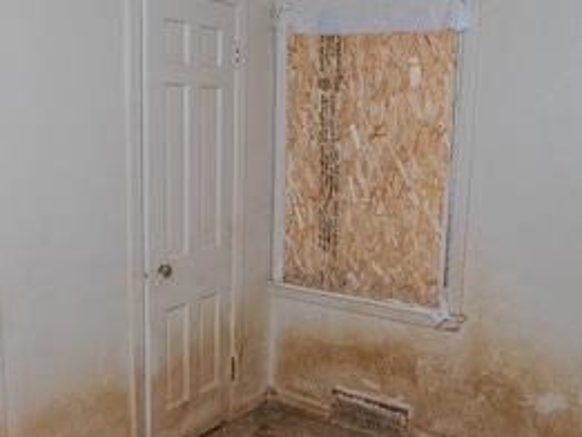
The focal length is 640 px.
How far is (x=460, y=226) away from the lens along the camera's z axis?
2980mm

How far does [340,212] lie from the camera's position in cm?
330

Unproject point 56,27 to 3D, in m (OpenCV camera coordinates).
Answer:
(-0.86, -0.69, 2.24)

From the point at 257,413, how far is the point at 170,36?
2.04 metres

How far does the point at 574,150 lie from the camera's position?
8.93 feet

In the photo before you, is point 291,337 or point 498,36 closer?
point 498,36

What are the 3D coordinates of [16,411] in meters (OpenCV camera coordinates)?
(-1.02, 0.71, 2.23)

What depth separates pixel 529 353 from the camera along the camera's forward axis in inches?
114

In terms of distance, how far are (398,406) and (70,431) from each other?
1.60m

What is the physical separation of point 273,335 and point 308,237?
0.62 m

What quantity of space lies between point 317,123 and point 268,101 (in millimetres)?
289

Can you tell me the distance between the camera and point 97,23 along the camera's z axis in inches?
93.7

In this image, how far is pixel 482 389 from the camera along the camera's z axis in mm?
3007

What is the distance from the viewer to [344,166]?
325 cm

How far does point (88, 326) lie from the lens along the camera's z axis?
2496 mm

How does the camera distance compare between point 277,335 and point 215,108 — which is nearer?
point 215,108

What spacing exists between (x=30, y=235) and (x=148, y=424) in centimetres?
110

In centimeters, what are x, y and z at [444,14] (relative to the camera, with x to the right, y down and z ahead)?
(65, -89, 290)

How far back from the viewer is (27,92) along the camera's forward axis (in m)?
2.16

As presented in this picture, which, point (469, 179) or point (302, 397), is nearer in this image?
point (469, 179)

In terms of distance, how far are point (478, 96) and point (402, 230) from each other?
70cm
